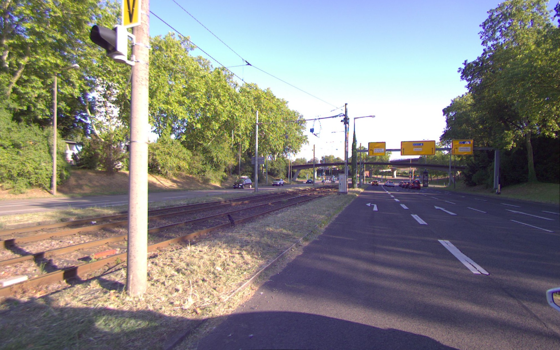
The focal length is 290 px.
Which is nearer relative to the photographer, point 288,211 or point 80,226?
point 80,226

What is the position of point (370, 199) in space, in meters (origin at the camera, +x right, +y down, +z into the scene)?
(6.45, 1.54, 20.85)

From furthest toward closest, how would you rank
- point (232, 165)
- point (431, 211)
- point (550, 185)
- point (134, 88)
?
point (232, 165), point (550, 185), point (431, 211), point (134, 88)

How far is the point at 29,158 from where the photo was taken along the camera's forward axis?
74.1 feet

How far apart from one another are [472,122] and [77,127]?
60434mm

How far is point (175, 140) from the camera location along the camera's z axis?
141ft

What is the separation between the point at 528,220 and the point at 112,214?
640 inches

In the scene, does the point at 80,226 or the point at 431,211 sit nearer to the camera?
the point at 80,226

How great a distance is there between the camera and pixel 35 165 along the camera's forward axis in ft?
76.2

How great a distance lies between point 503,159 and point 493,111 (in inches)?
321

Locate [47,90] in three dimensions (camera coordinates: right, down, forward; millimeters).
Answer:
(-22467, -7911, 27432)

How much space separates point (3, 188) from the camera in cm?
2190

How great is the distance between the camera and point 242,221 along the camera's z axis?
10476 mm

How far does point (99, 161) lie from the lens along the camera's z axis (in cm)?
3222

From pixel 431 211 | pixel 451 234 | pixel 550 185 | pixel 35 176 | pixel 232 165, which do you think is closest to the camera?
pixel 451 234

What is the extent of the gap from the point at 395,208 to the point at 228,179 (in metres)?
45.9

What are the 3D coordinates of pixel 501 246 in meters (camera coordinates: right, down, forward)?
(5.21, 1.58, 6.81)

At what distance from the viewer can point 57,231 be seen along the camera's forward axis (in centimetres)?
769

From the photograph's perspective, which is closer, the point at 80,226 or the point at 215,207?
the point at 80,226

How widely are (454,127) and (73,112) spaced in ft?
194

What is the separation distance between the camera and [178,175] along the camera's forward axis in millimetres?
45432

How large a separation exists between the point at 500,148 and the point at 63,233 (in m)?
44.2

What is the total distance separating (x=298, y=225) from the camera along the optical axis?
8151 mm
